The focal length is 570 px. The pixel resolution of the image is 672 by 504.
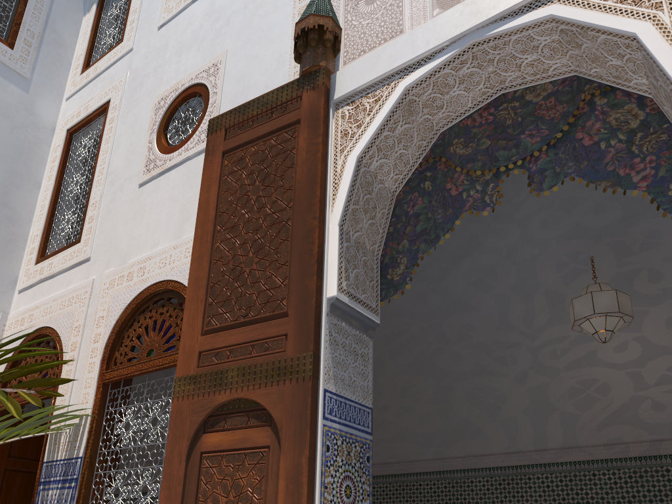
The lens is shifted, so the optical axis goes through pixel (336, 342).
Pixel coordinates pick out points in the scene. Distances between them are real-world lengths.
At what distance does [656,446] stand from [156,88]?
3.36 metres

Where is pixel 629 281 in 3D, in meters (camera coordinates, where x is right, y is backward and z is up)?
(1.82, -3.57, 0.38)

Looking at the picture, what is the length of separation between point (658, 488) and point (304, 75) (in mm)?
2783

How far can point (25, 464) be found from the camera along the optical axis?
3048 mm

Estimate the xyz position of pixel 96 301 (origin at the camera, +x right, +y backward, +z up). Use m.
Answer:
(-1.14, -2.74, 0.20)

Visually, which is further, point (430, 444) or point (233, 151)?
point (430, 444)

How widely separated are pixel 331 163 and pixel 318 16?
624 millimetres

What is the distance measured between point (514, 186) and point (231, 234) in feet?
9.41

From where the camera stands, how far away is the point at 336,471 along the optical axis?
1710mm

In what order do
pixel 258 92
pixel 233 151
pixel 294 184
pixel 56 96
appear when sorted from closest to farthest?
pixel 294 184 < pixel 233 151 < pixel 258 92 < pixel 56 96

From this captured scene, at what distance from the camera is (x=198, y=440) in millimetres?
1867

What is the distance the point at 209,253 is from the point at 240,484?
0.87 m

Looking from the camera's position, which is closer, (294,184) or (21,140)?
(294,184)

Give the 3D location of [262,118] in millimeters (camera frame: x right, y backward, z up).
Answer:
(-286, -2229, 870)

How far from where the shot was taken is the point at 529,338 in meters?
3.84

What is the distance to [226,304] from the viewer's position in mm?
1996

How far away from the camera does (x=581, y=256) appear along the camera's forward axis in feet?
12.5

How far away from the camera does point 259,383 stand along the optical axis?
1791 millimetres

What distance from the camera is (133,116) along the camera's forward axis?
10.3 feet

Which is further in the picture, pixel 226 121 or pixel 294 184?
pixel 226 121

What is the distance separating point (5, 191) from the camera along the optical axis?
134 inches

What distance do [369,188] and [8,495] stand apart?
7.97 ft

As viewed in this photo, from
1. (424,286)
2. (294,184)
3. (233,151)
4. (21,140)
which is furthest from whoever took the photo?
(424,286)
